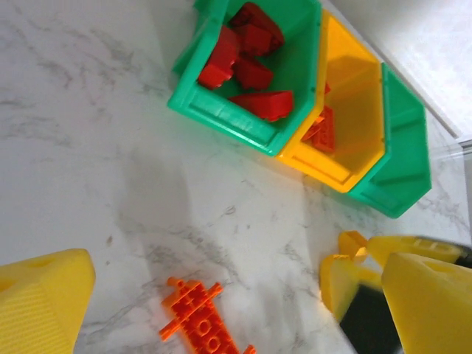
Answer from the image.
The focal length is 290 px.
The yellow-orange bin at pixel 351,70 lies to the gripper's right.
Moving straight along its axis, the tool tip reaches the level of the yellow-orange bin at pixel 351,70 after 34.6 cm.
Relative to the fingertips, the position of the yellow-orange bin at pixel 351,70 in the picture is higher.
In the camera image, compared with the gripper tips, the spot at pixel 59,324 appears lower.
